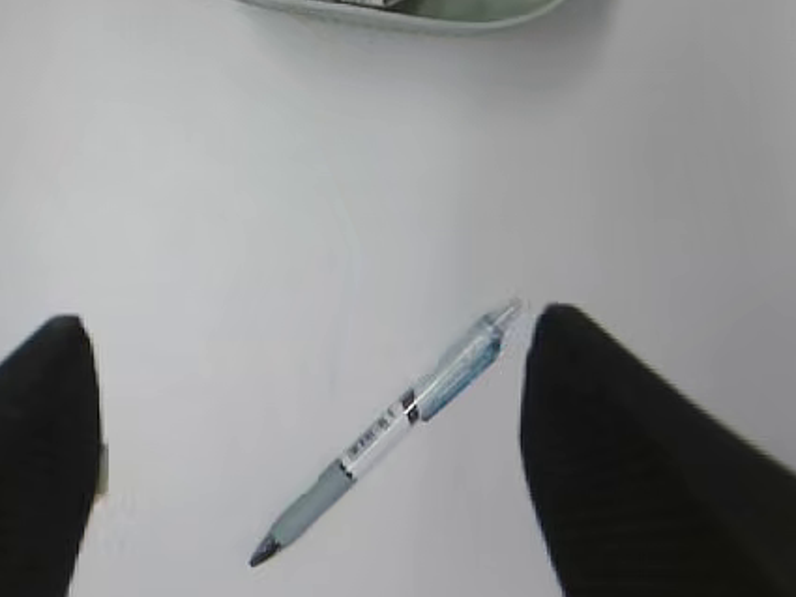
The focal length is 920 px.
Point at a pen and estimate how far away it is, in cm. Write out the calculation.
Location: (478, 347)
Opposite edges: (252, 566), (523, 305)
Span in pixels = √((523 - 252)² + (566 - 305)²) = 376 px
Real span ≈ 15.2 cm
Distance from the camera = focal length × real span / span in pixels = 920 × 15.2 / 376 = 37.2 cm
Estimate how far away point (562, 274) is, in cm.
36.8
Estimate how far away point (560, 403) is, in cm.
10.5
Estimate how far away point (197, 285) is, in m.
0.38
